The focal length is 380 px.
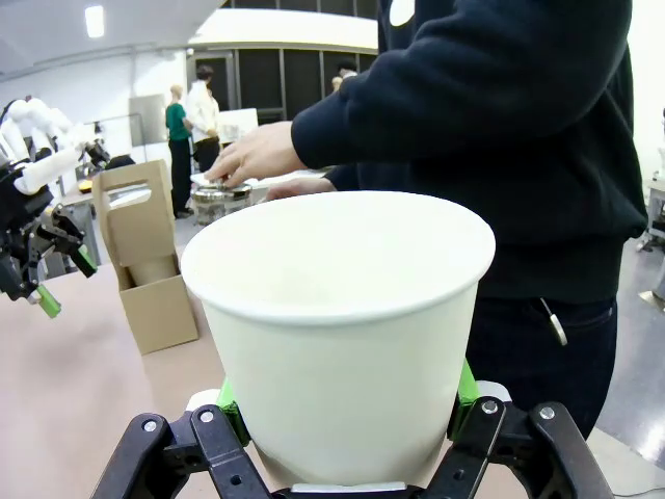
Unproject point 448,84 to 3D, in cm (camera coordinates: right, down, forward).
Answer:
(8.1, -12.1, 23.9)

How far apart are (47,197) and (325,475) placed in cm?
44.1

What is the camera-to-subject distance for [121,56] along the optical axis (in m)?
4.726

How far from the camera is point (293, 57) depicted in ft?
19.702

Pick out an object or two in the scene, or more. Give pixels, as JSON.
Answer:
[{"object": "tall white paper cup", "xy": [337, 343]}]

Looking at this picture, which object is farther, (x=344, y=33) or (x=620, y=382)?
(x=344, y=33)

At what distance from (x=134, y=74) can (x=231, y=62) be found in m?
1.623

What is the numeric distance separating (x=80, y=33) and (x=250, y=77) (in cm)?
301.9

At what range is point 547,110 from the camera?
0.733 feet

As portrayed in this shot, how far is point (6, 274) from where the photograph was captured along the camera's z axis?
29.5 cm

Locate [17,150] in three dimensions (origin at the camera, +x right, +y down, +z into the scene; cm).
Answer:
(-163.9, -55.8, 141.3)

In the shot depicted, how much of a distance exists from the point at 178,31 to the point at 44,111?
12.556ft

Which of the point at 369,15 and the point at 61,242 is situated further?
the point at 369,15

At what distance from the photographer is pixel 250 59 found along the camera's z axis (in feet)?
18.630

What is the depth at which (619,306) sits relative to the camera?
6.728 feet

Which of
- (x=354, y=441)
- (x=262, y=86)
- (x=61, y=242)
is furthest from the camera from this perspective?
(x=262, y=86)

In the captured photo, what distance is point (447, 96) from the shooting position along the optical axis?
24.3 cm

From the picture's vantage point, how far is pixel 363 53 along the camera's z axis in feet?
21.694
